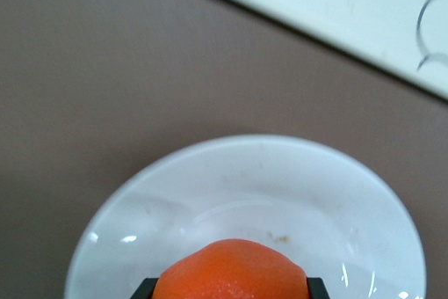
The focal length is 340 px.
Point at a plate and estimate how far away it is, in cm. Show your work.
Position in the image: (295, 195)
Endpoints: (83, 234), (418, 239)
Apparent size = sqrt((418 - 83)^2 + (239 - 234)^2) = 335 px
Actual size ≈ 20.6 cm
Depth = focal length * actual size / apparent size = 340 * 20.6 / 335 = 20.9 cm
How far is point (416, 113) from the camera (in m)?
0.23
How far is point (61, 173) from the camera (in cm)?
21.0
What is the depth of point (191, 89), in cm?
20.8
